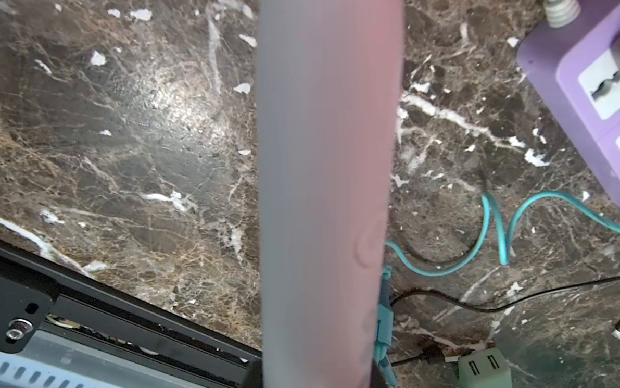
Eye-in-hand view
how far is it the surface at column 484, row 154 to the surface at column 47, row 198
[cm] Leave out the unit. 26.3
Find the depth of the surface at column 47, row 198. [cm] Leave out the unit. 20.4
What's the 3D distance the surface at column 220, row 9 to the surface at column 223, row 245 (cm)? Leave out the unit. 13.6
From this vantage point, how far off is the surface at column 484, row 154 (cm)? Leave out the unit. 21.9
